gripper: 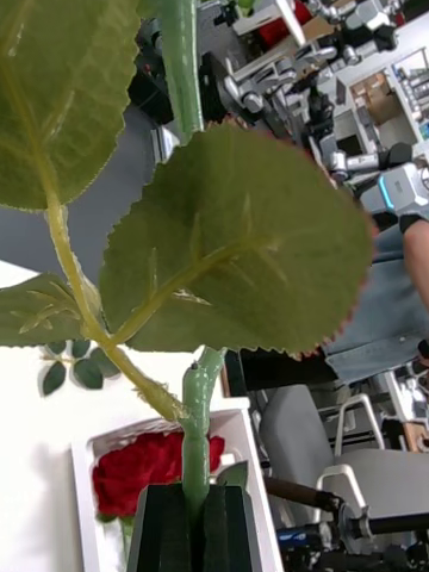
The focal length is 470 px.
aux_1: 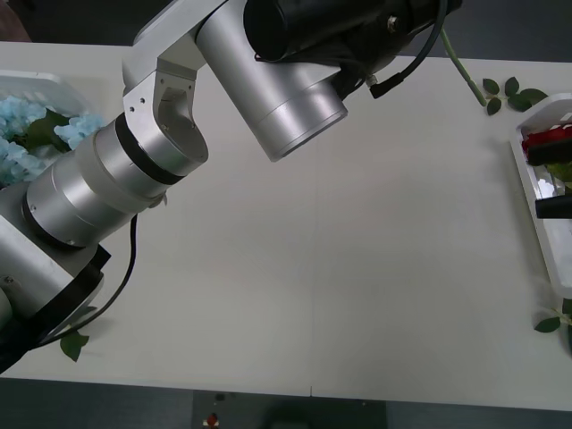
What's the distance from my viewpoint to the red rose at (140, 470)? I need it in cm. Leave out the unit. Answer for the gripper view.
53
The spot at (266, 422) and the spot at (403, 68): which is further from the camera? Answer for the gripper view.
spot at (403, 68)
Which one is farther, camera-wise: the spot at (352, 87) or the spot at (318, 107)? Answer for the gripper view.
spot at (352, 87)
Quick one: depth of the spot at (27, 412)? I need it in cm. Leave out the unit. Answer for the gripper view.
52
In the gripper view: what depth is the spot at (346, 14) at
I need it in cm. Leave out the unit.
337
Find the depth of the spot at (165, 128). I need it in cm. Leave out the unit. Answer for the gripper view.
280
